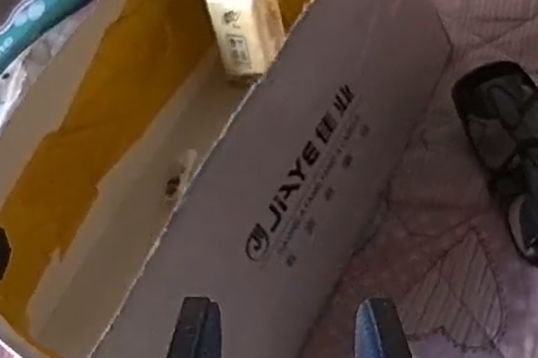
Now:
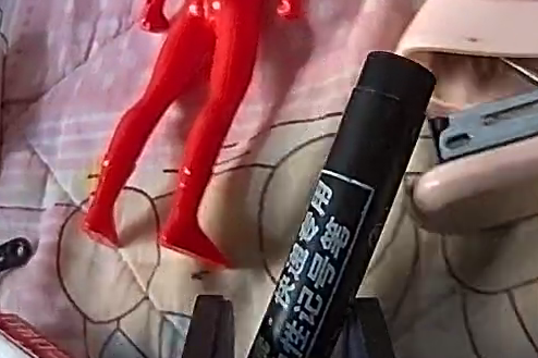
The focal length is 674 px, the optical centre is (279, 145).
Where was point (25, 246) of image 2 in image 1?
out of view
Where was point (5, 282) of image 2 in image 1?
out of view
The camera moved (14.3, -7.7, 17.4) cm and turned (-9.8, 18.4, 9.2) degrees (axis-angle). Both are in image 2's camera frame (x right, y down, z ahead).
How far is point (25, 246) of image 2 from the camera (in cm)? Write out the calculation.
Same point in image 1: out of view, so can't triangulate
Estimated depth ≈ 16.6 cm
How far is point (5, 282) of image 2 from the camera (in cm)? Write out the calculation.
Same point in image 1: out of view, so can't triangulate
Estimated depth ≈ 16.3 cm
